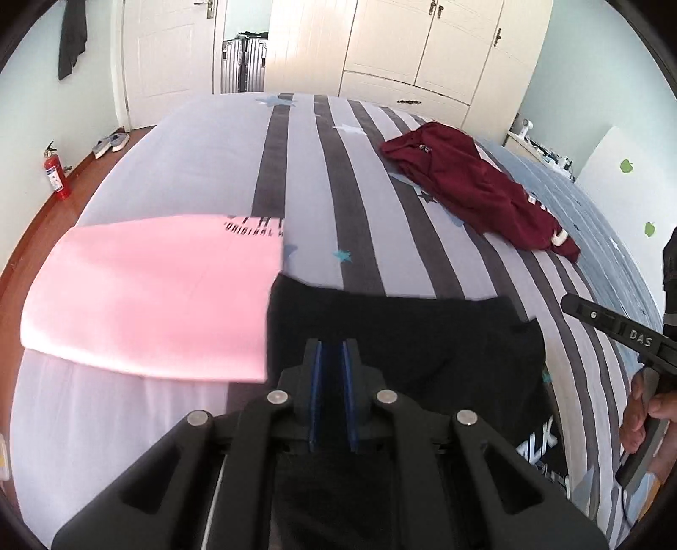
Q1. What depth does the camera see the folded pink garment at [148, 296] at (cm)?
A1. 17.5 centimeters.

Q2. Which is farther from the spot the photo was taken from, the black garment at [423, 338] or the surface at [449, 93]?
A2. The surface at [449, 93].

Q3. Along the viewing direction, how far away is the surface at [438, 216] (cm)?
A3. 34.6 centimeters.

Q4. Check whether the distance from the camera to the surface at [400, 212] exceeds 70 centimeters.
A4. No.

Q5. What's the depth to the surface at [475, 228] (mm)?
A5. 347 millimeters.

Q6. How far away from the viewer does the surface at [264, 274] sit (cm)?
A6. 21.0 centimeters.

